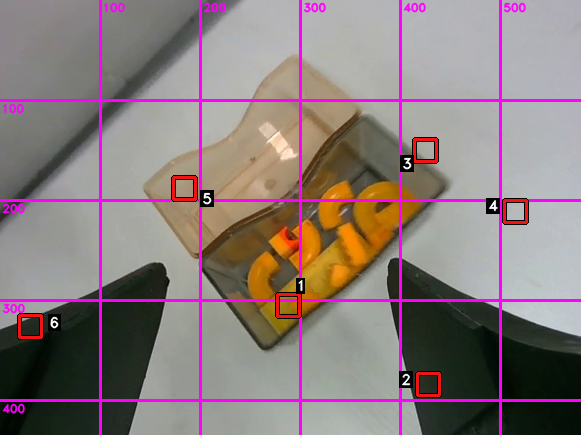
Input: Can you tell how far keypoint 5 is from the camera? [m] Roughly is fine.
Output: The camera is 0.33 m from keypoint 5.
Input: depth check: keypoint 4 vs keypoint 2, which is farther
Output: Keypoint 4 sits farther back.
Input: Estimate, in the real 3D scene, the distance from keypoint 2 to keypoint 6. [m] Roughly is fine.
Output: Straight line: 0.10 m.
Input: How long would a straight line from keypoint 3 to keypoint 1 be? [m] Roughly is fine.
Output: Looks like 0.17 m.
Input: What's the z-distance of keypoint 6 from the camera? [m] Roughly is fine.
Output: The depth is 0.09 m.
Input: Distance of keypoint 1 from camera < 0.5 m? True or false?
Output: True.
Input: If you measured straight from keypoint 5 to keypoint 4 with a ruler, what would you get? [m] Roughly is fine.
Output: About 0.27 m.
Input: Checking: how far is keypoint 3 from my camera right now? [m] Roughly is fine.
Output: The depth is 0.33 m.
